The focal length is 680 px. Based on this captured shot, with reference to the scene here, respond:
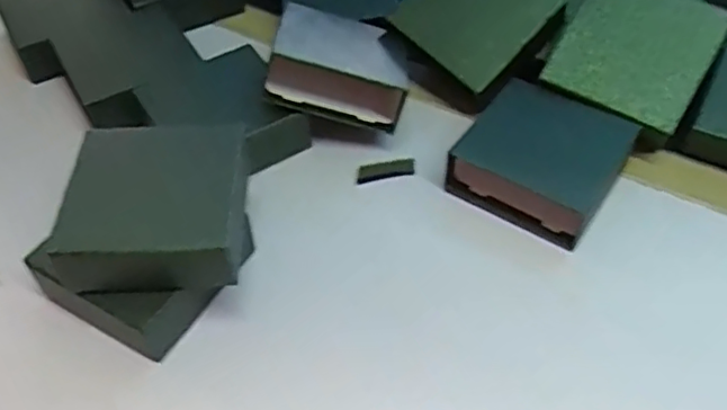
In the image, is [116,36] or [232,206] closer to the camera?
[232,206]

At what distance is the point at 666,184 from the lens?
0.445m

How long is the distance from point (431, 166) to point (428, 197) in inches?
1.06

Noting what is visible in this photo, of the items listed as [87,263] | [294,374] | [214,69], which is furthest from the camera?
[214,69]

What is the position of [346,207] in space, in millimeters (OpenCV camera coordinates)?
(-11, 2, 447)

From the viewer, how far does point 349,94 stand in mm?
455

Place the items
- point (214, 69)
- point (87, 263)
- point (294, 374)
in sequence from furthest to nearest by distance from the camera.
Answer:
point (214, 69), point (294, 374), point (87, 263)

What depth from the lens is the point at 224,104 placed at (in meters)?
0.510

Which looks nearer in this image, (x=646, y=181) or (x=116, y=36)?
(x=646, y=181)

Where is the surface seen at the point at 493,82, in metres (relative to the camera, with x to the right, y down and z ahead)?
(0.090, -0.085, 0.472)

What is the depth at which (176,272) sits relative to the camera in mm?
354

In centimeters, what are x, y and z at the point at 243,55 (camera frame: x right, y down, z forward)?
(-9.0, -11.2, 50.9)

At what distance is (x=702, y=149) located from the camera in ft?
1.490

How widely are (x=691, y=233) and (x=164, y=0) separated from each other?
1.424 feet

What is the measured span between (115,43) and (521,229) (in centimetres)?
33.9

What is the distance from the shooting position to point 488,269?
1.391 feet

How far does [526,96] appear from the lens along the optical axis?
45.7 centimetres

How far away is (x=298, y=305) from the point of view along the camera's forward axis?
413 millimetres

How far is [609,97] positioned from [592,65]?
24mm

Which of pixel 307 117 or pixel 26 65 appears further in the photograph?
pixel 26 65

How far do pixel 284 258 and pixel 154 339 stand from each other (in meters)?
0.096

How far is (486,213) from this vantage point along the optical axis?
1.443 feet

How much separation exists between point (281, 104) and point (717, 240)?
0.288 metres
